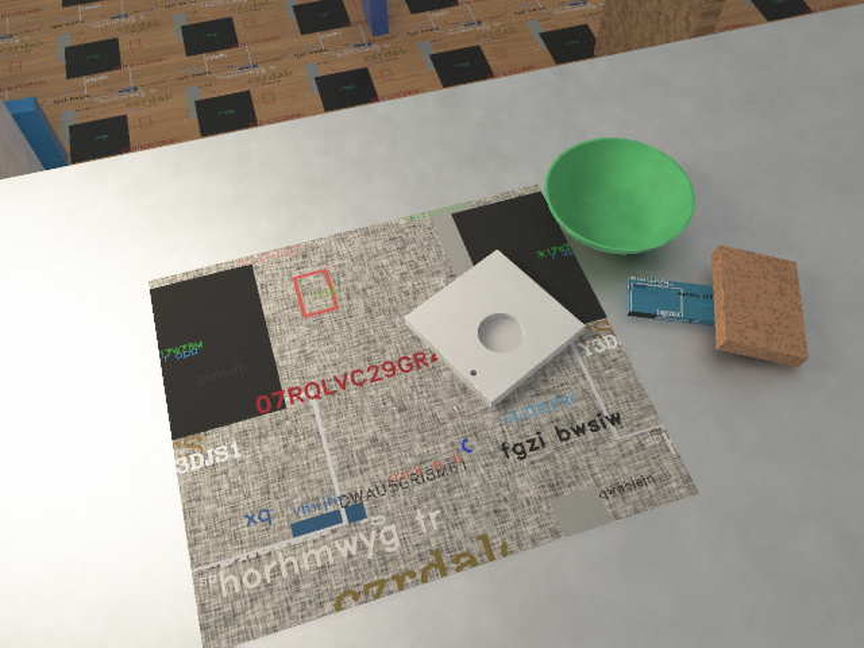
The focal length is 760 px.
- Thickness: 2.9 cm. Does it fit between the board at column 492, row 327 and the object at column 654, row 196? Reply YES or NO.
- YES
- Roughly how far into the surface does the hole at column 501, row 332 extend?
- roughly 1.0 cm
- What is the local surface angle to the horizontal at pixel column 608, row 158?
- roughly 52°
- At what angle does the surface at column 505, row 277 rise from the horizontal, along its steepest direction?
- roughly 0°
